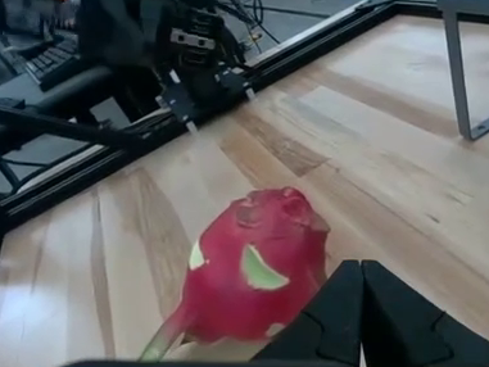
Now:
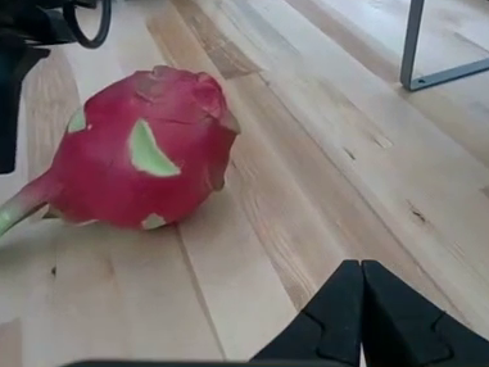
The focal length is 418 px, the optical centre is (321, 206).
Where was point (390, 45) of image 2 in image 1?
[441, 101]
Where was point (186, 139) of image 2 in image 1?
[287, 250]
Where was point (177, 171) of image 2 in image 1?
[286, 280]
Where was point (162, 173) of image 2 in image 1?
[274, 286]
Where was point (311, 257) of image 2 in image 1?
hidden
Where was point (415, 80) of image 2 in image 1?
[474, 128]
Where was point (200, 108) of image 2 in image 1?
[293, 221]
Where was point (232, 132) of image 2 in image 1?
[323, 232]
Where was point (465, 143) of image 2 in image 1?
out of view
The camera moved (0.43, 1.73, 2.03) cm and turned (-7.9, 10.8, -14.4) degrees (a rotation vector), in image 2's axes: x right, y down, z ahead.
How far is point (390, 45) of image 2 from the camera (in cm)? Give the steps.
Match in image 1: (441, 101)
Lens distortion: small
Without the rotation = (441, 101) rotated by (7.9, -10.8, 14.4) degrees = (392, 67)
Parallax in y = 67 - 45 = 22 px
Pixels from centre = 67 - 206 = -139 px
Depth = (focal length * move down - pixels from centre * move ahead) / parallax = (418 * 1.73 - (-139) * 2.03) / 22 = (723.14 - (-282.17)) / 22 = 1005.31 / 22 = 45.7 cm
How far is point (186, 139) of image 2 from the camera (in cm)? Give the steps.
Match in image 1: (287, 250)
Lens distortion: small
Without the rotation = (287, 250) rotated by (7.9, -10.8, 14.4) degrees = (203, 173)
Parallax in y = 173 - 139 = 34 px
Pixels from centre = 173 - 206 = -33 px
Depth = (focal length * move down - pixels from centre * move ahead) / parallax = (418 * 1.73 - (-33) * 2.03) / 34 = (723.14 - (-66.99)) / 34 = 790.13 / 34 = 23.2 cm
